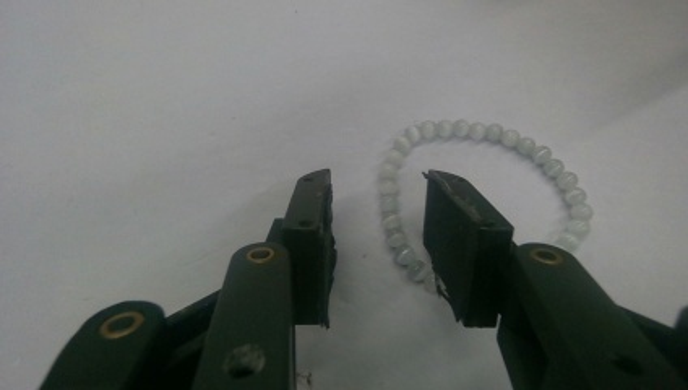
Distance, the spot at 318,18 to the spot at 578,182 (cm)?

12.1cm.

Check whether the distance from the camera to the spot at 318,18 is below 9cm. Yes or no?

No.

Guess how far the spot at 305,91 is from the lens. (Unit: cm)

13.5cm.

